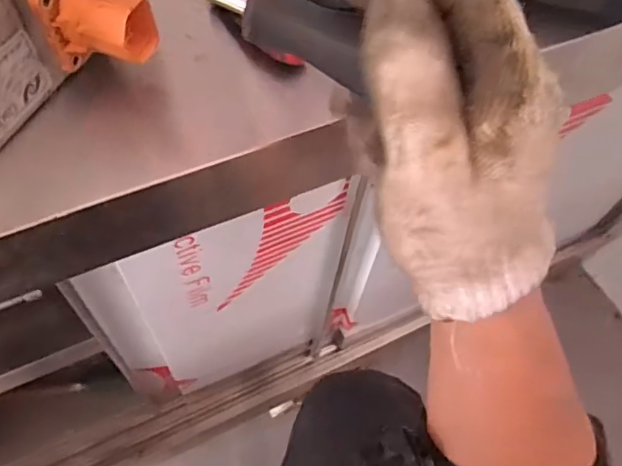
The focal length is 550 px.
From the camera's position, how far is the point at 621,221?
2.858 ft

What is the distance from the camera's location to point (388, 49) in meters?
0.17

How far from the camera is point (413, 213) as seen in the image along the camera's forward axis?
191 mm

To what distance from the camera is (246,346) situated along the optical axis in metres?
0.69

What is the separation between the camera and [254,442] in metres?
0.89

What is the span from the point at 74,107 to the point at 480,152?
0.20 meters

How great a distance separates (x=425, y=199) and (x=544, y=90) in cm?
5.5

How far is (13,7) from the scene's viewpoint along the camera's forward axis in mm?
224

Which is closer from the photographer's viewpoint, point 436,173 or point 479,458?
point 436,173

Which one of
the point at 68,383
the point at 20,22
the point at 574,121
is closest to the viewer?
the point at 20,22

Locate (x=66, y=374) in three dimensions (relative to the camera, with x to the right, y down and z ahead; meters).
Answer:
(-0.311, 0.177, 0.713)

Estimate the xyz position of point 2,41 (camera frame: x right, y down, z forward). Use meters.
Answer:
(-0.130, -0.081, 0.225)

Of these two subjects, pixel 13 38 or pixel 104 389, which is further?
pixel 104 389

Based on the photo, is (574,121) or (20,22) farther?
(574,121)

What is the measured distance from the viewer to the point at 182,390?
0.69m

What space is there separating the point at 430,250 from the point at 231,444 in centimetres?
78.5

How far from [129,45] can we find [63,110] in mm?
51

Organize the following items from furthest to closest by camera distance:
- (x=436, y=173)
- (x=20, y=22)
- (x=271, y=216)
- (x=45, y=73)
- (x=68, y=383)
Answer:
(x=68, y=383), (x=271, y=216), (x=45, y=73), (x=20, y=22), (x=436, y=173)

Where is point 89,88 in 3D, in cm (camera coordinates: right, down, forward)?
(-11.4, -7.5, 27.8)

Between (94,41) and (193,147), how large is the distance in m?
0.07

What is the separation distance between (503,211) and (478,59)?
0.172 feet

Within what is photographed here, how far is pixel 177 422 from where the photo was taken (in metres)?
0.77

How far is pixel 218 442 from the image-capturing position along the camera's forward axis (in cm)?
89.8
